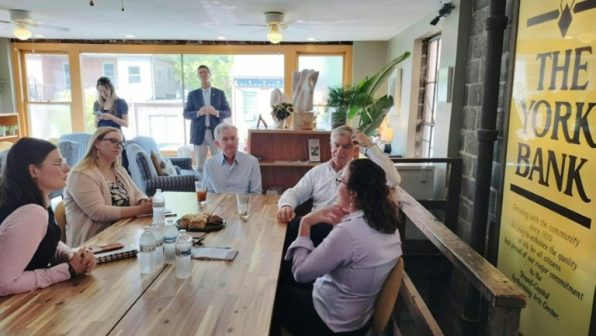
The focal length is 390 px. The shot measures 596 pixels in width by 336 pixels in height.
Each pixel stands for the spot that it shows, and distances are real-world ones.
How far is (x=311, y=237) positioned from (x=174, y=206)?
37.3 inches

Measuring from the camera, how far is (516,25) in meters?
2.29

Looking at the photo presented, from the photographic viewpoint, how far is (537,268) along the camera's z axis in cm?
202

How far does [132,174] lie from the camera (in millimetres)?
4055

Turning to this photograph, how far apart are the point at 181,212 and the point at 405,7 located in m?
3.31

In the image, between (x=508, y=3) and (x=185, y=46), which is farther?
(x=185, y=46)

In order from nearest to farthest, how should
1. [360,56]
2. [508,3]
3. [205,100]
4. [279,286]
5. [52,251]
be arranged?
[52,251], [279,286], [508,3], [205,100], [360,56]

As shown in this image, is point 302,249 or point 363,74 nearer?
point 302,249

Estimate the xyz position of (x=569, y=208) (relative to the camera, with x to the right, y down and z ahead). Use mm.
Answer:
(1225, 183, 1778)

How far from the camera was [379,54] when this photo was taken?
6828 millimetres

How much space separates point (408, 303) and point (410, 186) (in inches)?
61.4

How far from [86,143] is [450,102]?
16.4ft

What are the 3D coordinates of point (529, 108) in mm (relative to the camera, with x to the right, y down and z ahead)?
(1264, -326, 2156)

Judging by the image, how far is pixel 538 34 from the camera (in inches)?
81.7

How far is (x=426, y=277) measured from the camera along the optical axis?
3406mm

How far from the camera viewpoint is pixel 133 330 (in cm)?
120

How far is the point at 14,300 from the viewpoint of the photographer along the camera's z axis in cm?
135

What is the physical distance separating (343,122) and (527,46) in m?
1.67

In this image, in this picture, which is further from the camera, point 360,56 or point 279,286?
point 360,56

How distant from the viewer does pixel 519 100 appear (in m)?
2.26

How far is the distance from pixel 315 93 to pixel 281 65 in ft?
2.78

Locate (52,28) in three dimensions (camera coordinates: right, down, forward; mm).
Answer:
(-3287, -1863, 5289)

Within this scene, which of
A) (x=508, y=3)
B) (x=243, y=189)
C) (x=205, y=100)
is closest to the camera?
(x=508, y=3)
